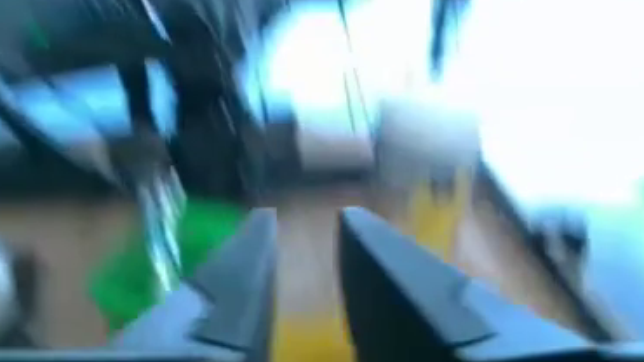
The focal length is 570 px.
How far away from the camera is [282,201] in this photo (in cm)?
74.8

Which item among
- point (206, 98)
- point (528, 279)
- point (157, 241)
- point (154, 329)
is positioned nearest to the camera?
point (154, 329)

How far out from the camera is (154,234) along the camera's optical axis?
0.586m

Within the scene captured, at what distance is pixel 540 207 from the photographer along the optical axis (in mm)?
747

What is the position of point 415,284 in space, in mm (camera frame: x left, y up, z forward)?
(-12, -13, 77)

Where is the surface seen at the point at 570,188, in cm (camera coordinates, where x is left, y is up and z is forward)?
(-35.3, -0.9, 85.8)

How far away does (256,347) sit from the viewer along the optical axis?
7.1 centimetres

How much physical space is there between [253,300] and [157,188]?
57.4 cm

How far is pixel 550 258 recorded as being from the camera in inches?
26.94

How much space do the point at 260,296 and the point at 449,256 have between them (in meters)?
0.586

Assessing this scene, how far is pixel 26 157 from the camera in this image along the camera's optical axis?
2.453 ft

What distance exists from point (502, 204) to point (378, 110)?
0.291m

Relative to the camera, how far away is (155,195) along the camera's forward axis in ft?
2.012

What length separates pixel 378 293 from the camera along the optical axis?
0.085 metres

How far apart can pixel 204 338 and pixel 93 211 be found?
0.696 metres

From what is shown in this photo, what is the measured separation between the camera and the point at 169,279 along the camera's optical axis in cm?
56.1

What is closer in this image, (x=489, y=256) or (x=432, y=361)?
(x=432, y=361)

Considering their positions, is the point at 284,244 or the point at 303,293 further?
the point at 284,244

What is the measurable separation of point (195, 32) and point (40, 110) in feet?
0.924

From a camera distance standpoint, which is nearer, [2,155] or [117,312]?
[117,312]

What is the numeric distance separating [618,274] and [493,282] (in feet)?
0.483

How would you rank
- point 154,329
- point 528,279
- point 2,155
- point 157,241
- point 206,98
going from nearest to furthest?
point 154,329
point 206,98
point 157,241
point 528,279
point 2,155

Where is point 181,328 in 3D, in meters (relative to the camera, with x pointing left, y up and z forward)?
(0.016, -0.016, 0.062)
